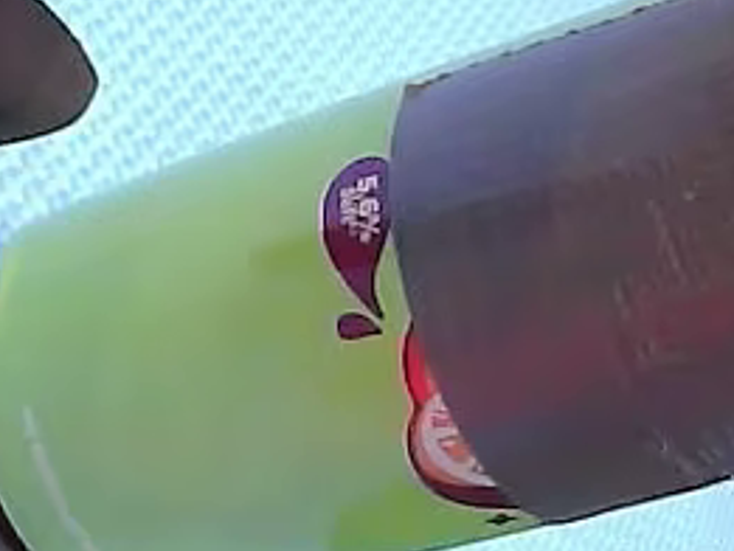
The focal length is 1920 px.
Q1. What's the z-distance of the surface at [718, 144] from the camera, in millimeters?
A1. 187 mm

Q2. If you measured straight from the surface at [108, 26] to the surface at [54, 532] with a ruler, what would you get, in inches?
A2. 3.8 in

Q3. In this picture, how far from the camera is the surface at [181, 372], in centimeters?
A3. 21.8 cm

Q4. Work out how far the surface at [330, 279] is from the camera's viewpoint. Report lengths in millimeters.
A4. 208 mm

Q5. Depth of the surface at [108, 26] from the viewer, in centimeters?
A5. 29.5 cm

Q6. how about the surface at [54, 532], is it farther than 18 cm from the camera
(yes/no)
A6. yes

